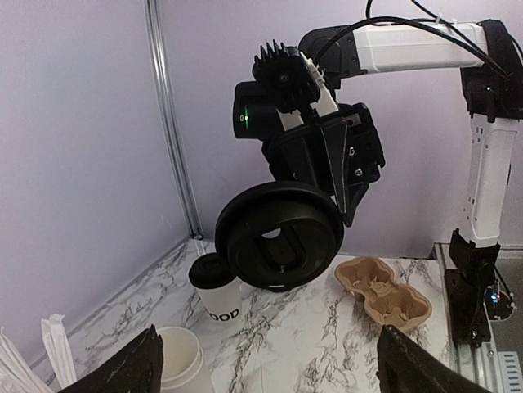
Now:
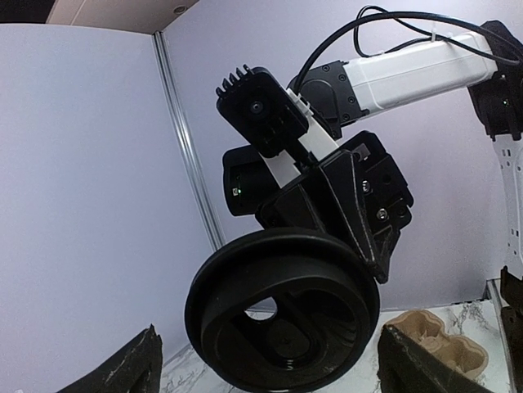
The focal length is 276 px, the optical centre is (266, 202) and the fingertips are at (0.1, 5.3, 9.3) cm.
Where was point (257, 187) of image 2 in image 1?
[262, 118]
